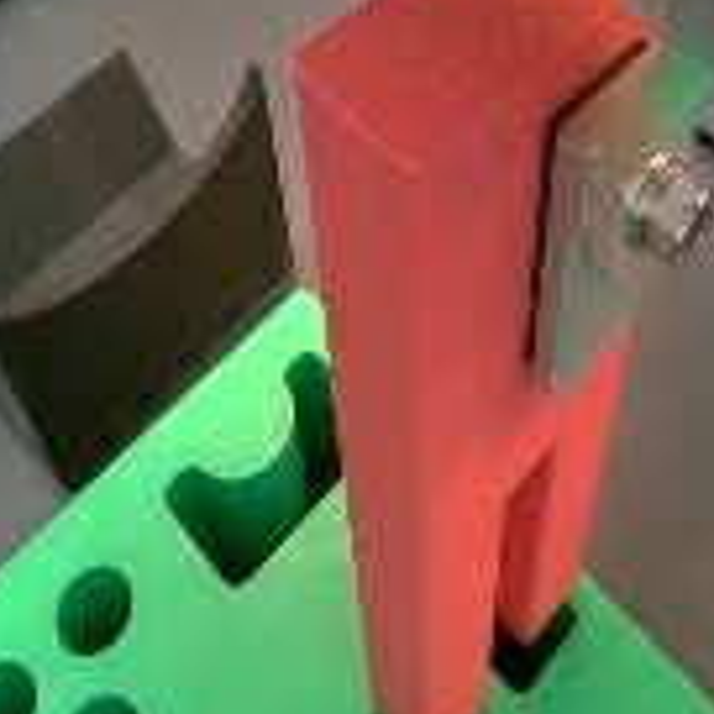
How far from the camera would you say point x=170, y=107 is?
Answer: 43.0 centimeters.
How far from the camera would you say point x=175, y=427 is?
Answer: 27.3 centimeters.
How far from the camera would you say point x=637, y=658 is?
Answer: 22.0 centimeters.
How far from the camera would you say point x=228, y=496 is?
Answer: 26.7 centimeters.
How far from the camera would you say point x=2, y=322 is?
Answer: 27.4 centimeters.
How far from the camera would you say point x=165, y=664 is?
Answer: 23.4 centimeters.
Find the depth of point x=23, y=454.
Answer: Somewhere near 33.5 centimeters.
